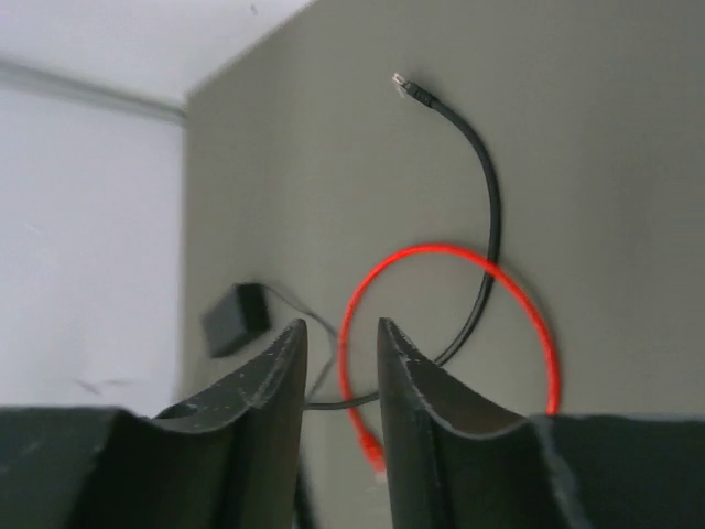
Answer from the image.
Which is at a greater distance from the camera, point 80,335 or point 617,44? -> point 80,335
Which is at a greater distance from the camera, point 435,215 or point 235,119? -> point 235,119
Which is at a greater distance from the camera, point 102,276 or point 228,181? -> point 102,276
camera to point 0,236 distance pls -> 602mm
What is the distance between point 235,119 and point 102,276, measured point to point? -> 339mm
